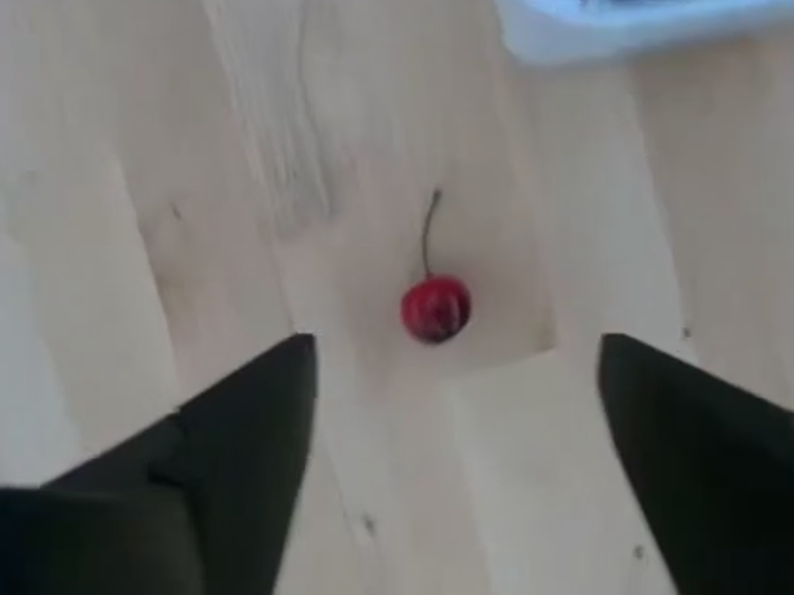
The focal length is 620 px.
How far must the fingertips go to be at the small red cherry located at (434, 309) in millimetres? No need to be exact. Reply in plain English.
=> Looks like 101 mm.
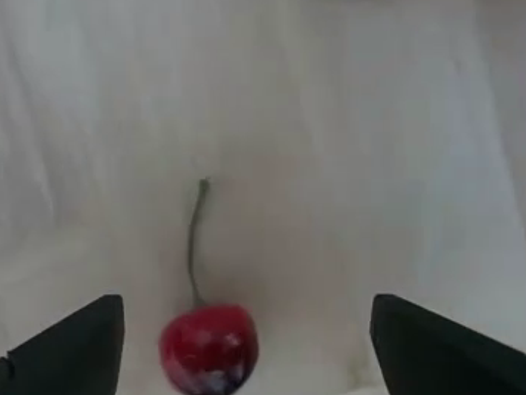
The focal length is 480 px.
How far must the fingertips go to be at the small red cherry located at (209, 352) in millimetres? No need to be exact. Reply in plain English.
=> Looks like 15 mm.
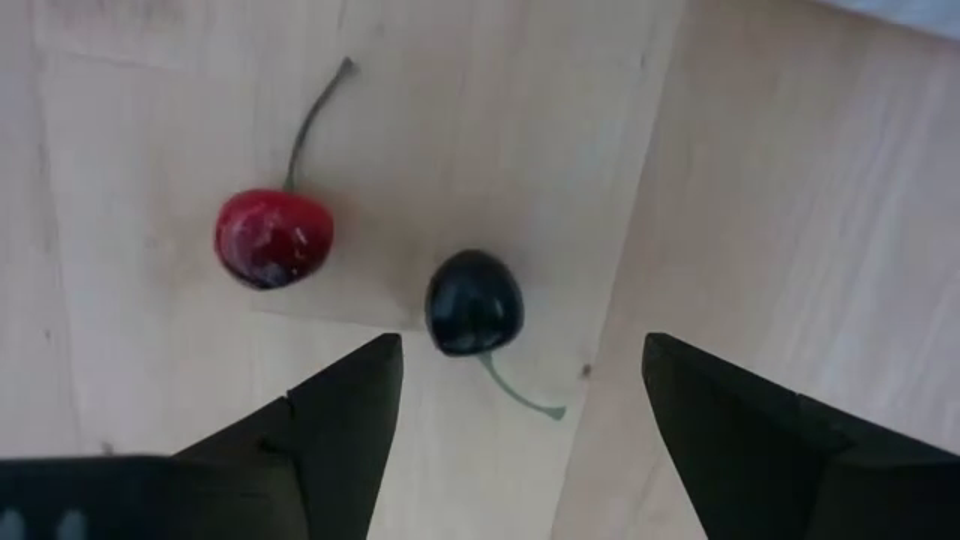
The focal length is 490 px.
How far must the fingertips go to be at the red cherry located at (273, 237) in millimetres? No need to be exact. Reply in plain English.
=> Looks like 62 mm.
